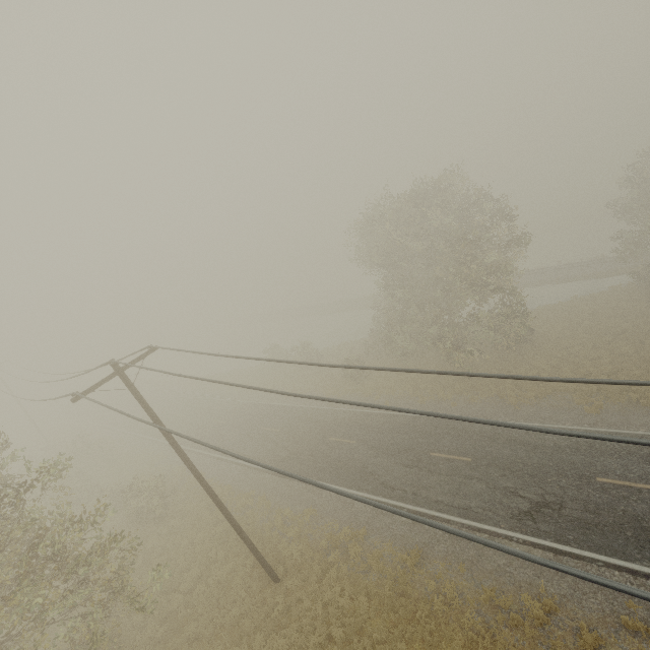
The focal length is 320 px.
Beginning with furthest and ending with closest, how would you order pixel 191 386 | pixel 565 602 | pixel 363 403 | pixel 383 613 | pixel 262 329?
pixel 262 329 → pixel 191 386 → pixel 383 613 → pixel 565 602 → pixel 363 403

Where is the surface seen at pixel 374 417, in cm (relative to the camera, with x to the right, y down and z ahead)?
(364, 687, 2403)

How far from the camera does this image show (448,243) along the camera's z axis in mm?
22578

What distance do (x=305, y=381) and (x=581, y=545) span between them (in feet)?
82.6

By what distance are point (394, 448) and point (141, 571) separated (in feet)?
51.7

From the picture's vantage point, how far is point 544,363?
23609mm

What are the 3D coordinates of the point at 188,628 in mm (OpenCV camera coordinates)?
(-5940, 13183, 14133)

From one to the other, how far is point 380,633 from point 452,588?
3082 millimetres

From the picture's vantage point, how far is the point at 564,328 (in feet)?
87.7

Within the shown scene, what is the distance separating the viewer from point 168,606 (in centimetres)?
1534

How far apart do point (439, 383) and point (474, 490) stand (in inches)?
442

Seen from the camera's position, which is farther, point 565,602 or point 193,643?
point 193,643

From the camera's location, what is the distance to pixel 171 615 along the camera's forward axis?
49.3 feet

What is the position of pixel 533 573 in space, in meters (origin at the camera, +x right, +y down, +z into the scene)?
(7.69, 9.14, 11.97)

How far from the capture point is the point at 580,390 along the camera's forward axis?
20.0 metres

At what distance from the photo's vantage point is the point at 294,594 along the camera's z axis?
544 inches

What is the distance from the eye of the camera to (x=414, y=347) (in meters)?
27.5

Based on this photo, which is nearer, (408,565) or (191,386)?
(408,565)

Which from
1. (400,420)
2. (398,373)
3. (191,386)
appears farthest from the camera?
(191,386)

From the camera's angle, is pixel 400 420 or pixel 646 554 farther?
pixel 400 420
